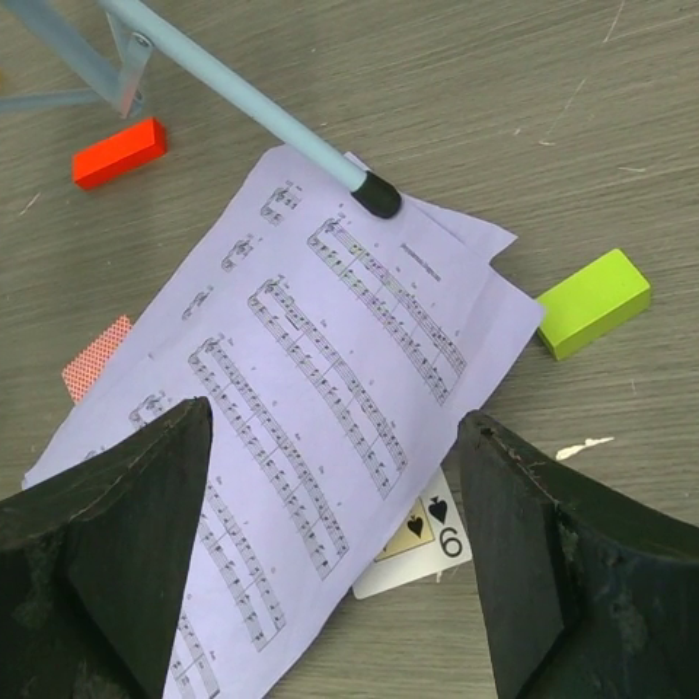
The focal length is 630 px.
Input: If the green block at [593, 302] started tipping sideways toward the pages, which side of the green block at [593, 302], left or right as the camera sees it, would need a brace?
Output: left
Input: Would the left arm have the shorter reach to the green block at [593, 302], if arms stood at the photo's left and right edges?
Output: no
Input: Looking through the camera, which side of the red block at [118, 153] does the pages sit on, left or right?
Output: right
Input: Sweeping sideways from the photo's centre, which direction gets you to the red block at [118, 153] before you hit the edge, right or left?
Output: left
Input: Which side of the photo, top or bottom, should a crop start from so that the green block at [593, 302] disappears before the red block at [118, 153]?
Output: bottom
